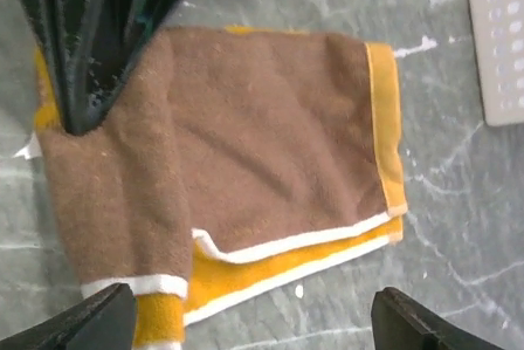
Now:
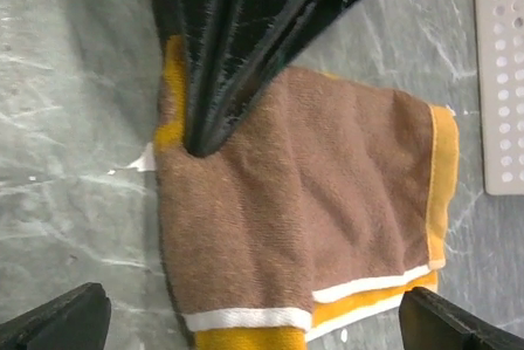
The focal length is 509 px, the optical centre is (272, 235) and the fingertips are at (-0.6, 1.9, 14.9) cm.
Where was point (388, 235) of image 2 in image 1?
[329, 187]
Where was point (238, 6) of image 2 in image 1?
out of view
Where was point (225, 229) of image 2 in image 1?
[102, 203]
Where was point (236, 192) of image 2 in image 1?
[117, 165]
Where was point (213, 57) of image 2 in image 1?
[55, 37]
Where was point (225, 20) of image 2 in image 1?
out of view
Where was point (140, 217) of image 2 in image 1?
[34, 201]
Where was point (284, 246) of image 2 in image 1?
[158, 214]
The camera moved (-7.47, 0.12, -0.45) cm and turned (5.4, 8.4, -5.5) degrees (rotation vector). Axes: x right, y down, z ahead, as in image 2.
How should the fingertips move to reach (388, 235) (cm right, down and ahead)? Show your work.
Same point in image 1: (329, 187)
Lens distortion: small
Without the rotation = (329, 187) rotated by (-5.4, -8.4, 5.5) degrees = (256, 237)
Disparity in x = 256 - 388 = -132 px
Pixels from centre = 256 - 272 = -16 px
Depth = (focal length · move right - pixels from centre · move ahead) / disparity = (509 · (-7.47) - (-16) · (-0.45)) / (-132) = (-3802.23 - 7.2) / (-132) = -3809.43 / (-132) = 28.9 cm
Right of the camera = (x - centre x) · depth / focal length = (388 - 272) · 28.9 / 509 = 6.6 cm
Down from the camera = (y - centre y) · depth / focal length = (235 - 235) · 28.9 / 509 = 0.0 cm
Offset = (right, down, depth) - fingertips = (6.6, 0.0, 28.9) - (-0.6, 1.9, 14.9) = (7.2, -1.9, 14.0) cm
Would closing now pinch that exact spot? no
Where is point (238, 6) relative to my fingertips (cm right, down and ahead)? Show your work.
Same point in image 1: out of view, so can't triangulate
Depth ≈ 16.4 cm
Right of the camera = (x - centre x) · depth / focal length = (238 - 272) · 16.4 / 509 = -1.1 cm
Down from the camera = (y - centre y) · depth / focal length = (6 - 235) · 16.4 / 509 = -7.4 cm
Offset = (right, down, depth) - fingertips = (-1.1, -7.4, 16.4) - (-0.6, 1.9, 14.9) = (-0.5, -9.3, 1.5) cm
Would closing now pinch that exact spot? no
